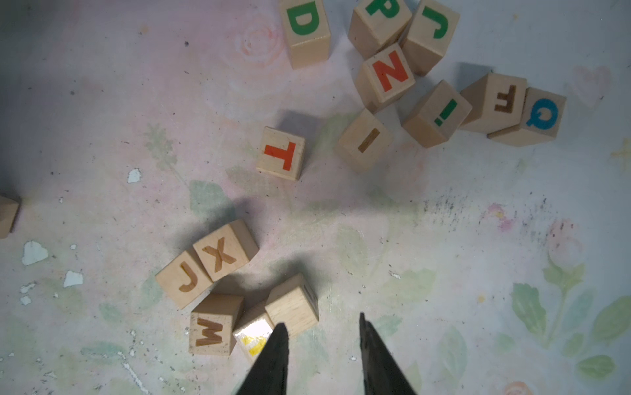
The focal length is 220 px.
The planar move that aligns the end effector with the pale wooden letter block at [364, 142] is 2.9cm right and 5.3cm up.
